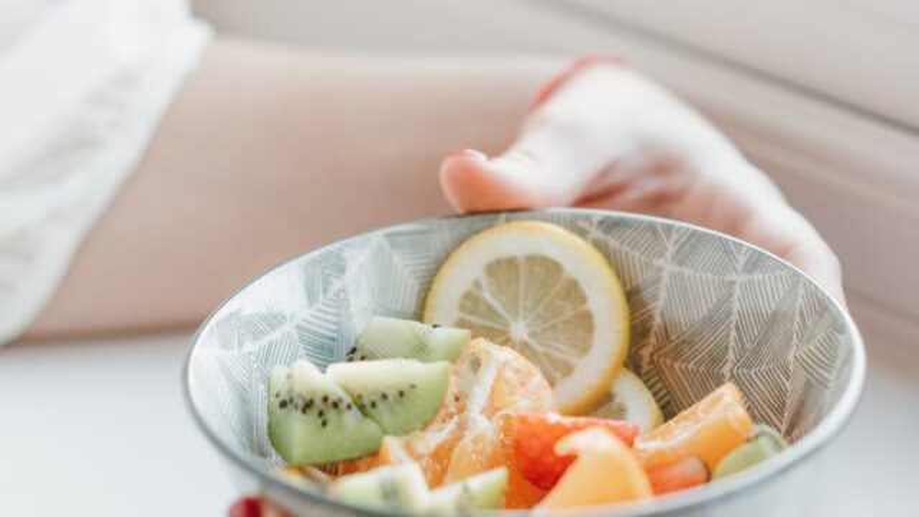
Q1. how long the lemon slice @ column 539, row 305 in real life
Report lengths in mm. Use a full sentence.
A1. The span of the lemon slice @ column 539, row 305 along its longest direction is 58 mm.

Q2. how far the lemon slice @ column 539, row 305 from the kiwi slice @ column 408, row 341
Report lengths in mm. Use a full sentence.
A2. The 3D distance between the lemon slice @ column 539, row 305 and the kiwi slice @ column 408, row 341 comes to 43 mm.

